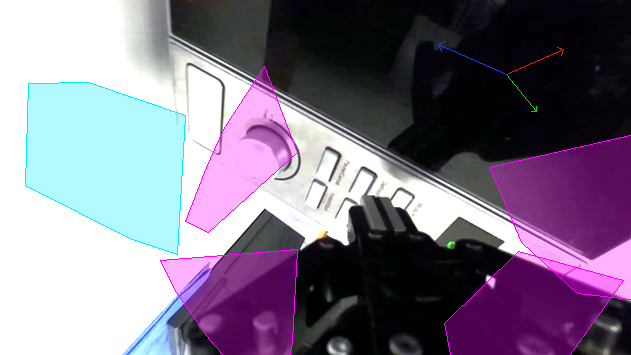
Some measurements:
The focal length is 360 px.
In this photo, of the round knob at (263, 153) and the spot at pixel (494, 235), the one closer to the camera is the spot at pixel (494, 235).
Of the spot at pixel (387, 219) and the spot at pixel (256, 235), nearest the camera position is the spot at pixel (387, 219).
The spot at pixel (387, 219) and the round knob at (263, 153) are 8.8 cm apart.
